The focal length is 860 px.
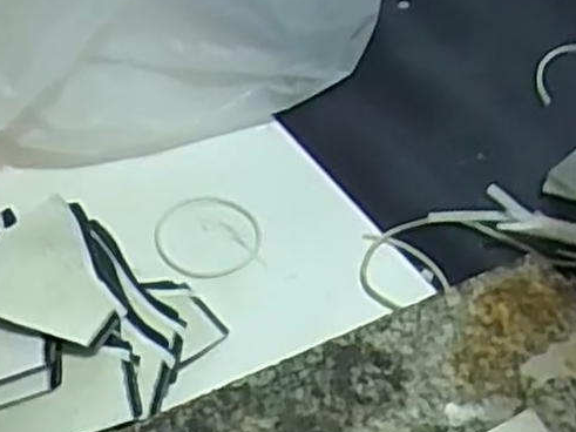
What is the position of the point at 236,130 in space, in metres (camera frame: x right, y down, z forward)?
(-0.026, -0.043, 0.430)

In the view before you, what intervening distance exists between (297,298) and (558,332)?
0.103 meters

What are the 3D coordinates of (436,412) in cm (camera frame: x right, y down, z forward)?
(5.0, 6.6, 29.4)

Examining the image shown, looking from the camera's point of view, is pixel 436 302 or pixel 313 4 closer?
pixel 436 302

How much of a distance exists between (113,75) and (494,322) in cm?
21.1

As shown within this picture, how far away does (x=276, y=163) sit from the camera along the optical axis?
0.416m

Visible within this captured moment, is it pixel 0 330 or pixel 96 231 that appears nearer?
pixel 0 330

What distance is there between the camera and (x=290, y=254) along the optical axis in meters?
0.380

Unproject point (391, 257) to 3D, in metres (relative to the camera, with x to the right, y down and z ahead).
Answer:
(0.045, 0.018, 0.380)

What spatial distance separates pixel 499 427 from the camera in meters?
0.290

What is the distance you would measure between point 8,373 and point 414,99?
0.827 feet

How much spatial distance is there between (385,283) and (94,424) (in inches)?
5.60

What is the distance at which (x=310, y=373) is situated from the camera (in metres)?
0.303

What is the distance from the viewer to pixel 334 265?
371 millimetres

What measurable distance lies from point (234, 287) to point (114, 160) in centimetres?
9.7

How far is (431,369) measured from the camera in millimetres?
305

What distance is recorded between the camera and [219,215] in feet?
1.272

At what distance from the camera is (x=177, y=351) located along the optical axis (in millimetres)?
331

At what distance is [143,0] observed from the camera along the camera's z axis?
396 millimetres

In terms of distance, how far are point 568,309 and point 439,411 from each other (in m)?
0.067

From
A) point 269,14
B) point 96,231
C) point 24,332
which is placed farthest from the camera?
point 269,14

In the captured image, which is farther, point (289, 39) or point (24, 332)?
point (289, 39)

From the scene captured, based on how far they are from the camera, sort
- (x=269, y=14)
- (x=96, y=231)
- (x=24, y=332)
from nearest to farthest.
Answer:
(x=24, y=332) < (x=96, y=231) < (x=269, y=14)
